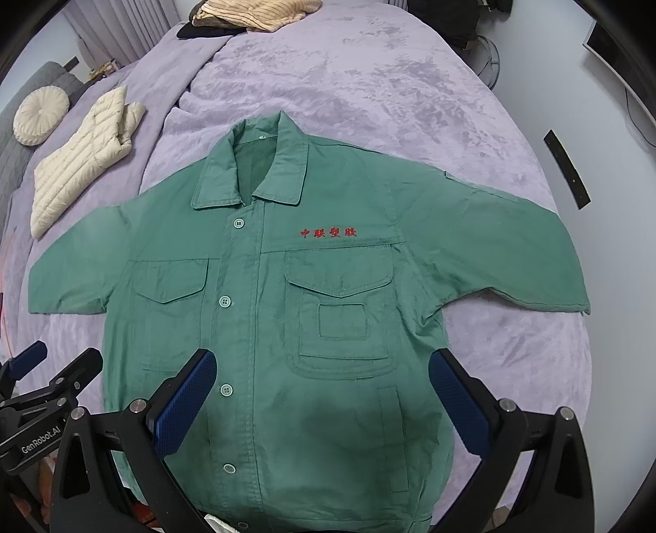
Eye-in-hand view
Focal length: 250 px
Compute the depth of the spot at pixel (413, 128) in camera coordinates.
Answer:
about 363 mm
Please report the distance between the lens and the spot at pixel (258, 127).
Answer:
about 360 mm
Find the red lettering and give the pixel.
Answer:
(328, 233)
